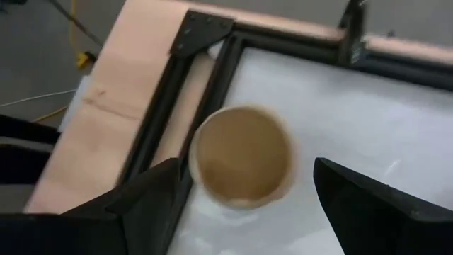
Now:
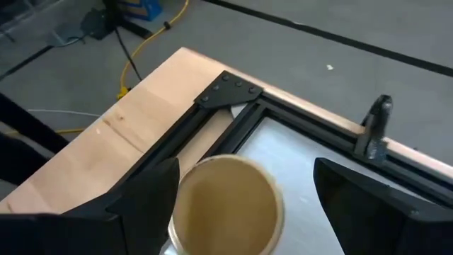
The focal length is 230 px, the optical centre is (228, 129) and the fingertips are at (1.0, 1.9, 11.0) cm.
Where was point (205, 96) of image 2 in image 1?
[179, 44]
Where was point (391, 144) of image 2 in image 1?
[371, 42]
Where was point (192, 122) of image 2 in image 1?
[175, 75]
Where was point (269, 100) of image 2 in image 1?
[243, 30]
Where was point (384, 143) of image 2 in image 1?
[363, 43]
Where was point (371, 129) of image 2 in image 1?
[351, 29]
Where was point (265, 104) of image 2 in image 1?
[241, 35]
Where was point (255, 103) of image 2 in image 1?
[231, 36]
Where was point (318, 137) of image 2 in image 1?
[300, 53]
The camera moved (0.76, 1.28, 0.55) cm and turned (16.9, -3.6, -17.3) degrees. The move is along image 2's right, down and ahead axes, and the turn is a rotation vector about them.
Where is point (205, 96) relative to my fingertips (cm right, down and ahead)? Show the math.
Match in image 1: (179, 44)
Lens distortion: small
Corrected for the turn = (179, 44) rotated by (-16.9, 3.6, 17.3) degrees = (212, 107)
Parallax in y = 107 - 96 = 11 px
Pixels from centre = 107 - 129 = -22 px
Depth = (focal length × move down - pixels from centre × move ahead) / parallax = (230 × 1.28 - (-22) × 0.55) / 11 = (294.4 - (-12.1)) / 11 = 306.5 / 11 = 27.9 cm
Right of the camera = (x - centre x) × depth / focal length = (205 - 228) × 27.9 / 230 = -2.8 cm
Down from the camera = (y - centre y) × depth / focal length = (96 - 129) × 27.9 / 230 = -4.0 cm
Offset = (right, down, depth) - fingertips = (-2.8, -4.0, 27.9) - (1.0, 1.9, 11.0) = (-3.8, -5.9, 16.9) cm
Is that point where the fingertips would close? no
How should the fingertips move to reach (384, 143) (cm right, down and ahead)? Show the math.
Match in image 1: (363, 43)
Lens distortion: small
Corrected for the turn = (363, 43) rotated by (-16.9, 3.6, 17.3) degrees = (387, 157)
Parallax in y = 157 - 143 = 14 px
Pixels from centre = 157 - 129 = 28 px
Depth = (focal length × move down - pixels from centre × move ahead) / parallax = (230 × 1.28 - 28 × 0.55) / 14 = (294.4 - 15.4) / 14 = 279 / 14 = 19.9 cm
Right of the camera ≈ 13.7 cm
Down from the camera ≈ 1.2 cm
Offset = (right, down, depth) - fingertips = (13.7, 1.2, 19.9) - (1.0, 1.9, 11.0) = (12.7, -0.7, 8.9) cm
Is that point where the fingertips would close? no
